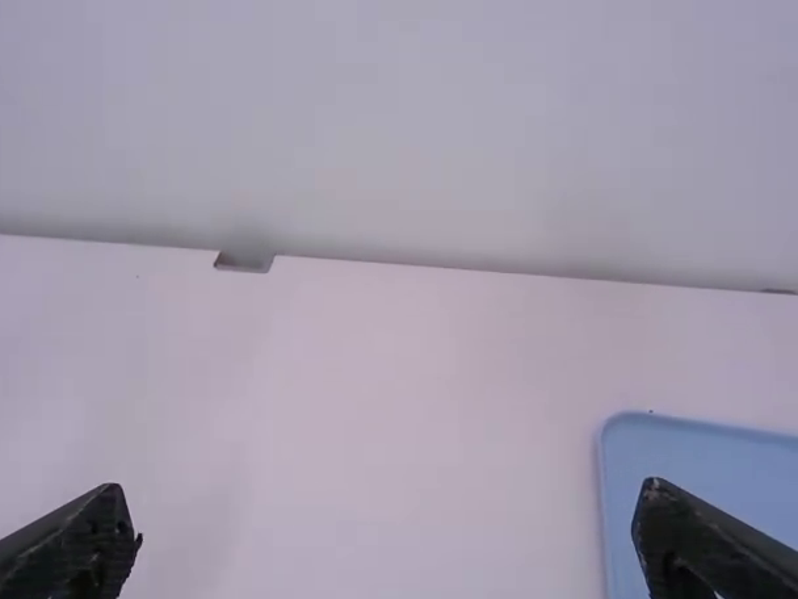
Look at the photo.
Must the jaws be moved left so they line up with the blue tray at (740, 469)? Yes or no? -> No.
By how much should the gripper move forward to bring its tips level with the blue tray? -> 237 mm.
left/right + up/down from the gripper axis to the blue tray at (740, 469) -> 279 mm to the right; 204 mm down.
